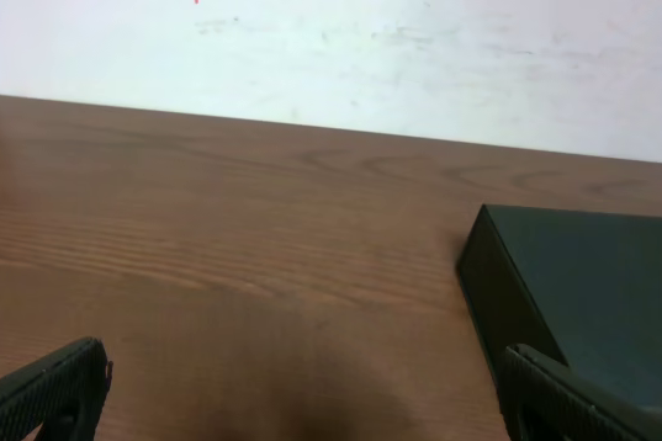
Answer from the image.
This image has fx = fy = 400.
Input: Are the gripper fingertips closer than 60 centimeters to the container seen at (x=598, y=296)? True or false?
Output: True
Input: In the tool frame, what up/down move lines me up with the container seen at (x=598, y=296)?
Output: Down: 8.8 centimeters
